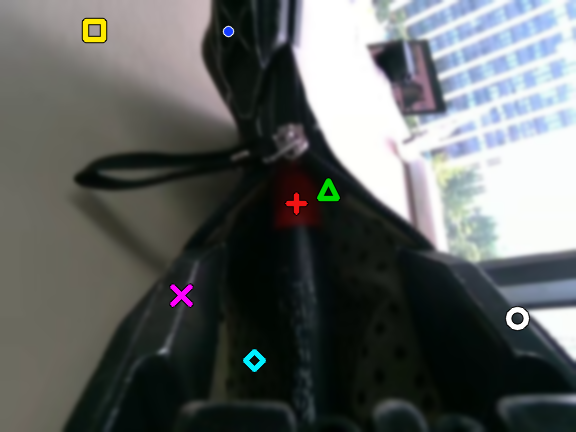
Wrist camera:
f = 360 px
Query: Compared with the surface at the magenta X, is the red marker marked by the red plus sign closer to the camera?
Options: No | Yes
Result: No
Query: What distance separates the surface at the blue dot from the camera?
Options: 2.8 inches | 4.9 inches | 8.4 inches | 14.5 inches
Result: 4.9 inches
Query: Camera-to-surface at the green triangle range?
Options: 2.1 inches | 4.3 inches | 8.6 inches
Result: 4.3 inches
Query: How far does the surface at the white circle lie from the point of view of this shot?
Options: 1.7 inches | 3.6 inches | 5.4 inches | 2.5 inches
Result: 2.5 inches
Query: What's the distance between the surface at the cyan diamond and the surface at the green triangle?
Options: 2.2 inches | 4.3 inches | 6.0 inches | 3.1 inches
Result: 2.2 inches
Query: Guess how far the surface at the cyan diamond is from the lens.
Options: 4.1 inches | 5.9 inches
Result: 4.1 inches
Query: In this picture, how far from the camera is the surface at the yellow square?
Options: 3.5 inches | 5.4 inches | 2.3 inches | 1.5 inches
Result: 5.4 inches
